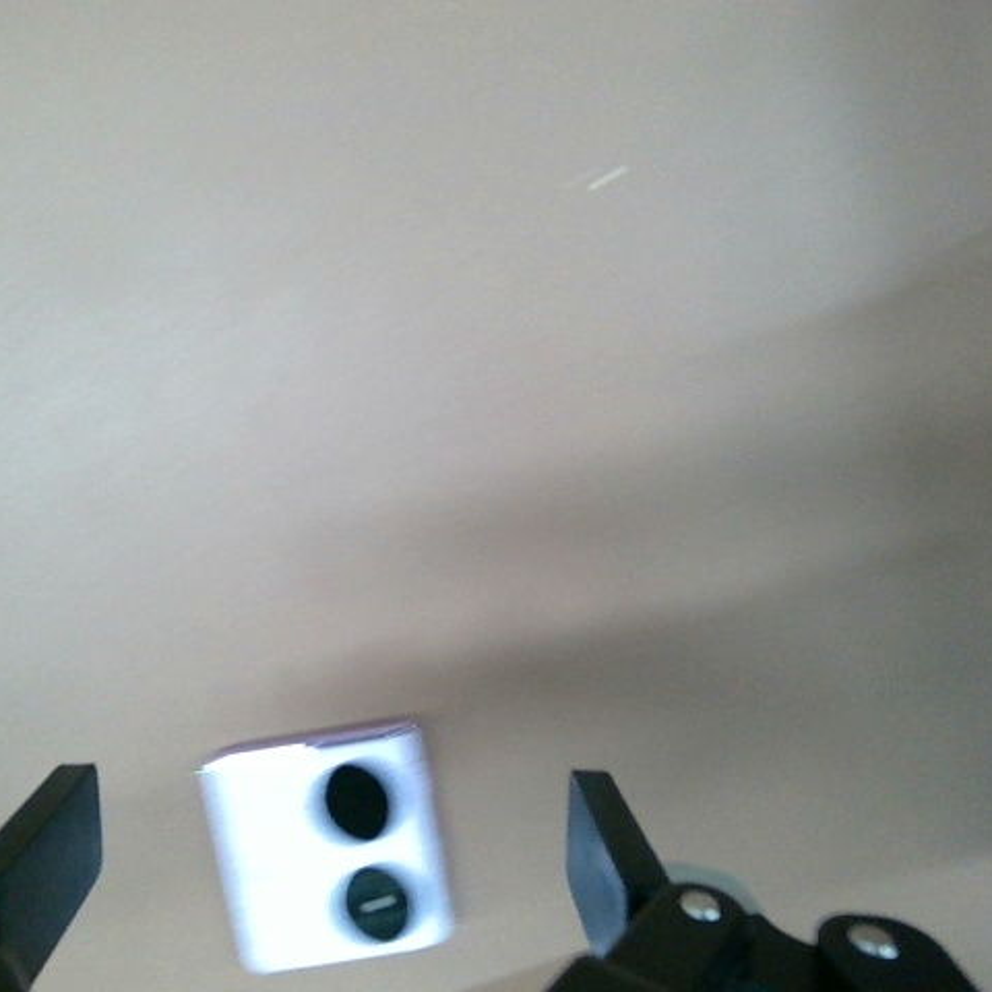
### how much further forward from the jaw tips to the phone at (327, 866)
122 mm

